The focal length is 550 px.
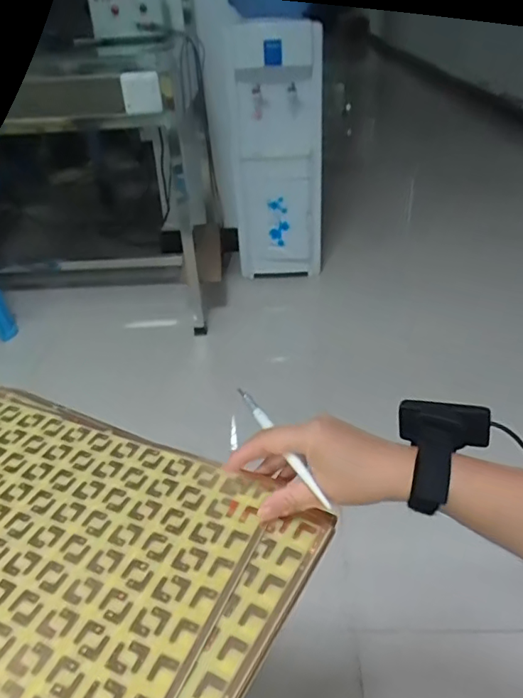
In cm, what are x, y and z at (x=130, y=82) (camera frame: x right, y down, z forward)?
(-29.1, -59.2, 121.0)

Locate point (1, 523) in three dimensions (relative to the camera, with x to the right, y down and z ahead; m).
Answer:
(-0.148, 0.099, 0.310)

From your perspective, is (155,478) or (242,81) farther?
(242,81)

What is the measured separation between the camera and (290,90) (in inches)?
58.88

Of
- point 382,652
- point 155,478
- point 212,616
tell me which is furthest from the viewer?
point 382,652

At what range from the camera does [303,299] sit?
5.943 ft

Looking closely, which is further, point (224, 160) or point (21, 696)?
point (224, 160)

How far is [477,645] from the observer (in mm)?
823

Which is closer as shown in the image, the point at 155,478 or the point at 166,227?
the point at 155,478

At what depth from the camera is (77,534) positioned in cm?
30.1

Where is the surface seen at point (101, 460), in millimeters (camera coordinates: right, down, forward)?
(-145, 100, 492)

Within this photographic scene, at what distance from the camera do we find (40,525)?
307mm

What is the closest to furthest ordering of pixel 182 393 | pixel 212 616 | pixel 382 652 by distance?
pixel 212 616 → pixel 382 652 → pixel 182 393

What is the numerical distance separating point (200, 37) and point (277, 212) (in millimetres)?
513

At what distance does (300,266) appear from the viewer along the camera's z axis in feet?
5.781

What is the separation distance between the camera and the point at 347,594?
0.875 metres

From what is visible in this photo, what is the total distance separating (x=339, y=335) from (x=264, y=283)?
0.301 metres

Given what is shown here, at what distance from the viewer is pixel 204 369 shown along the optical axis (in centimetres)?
161.6

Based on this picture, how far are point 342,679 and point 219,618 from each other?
52.9 centimetres

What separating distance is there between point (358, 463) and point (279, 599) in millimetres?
110

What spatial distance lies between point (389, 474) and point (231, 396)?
126.8cm

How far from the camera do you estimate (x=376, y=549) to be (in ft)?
2.946

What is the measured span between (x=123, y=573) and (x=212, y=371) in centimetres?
134.0
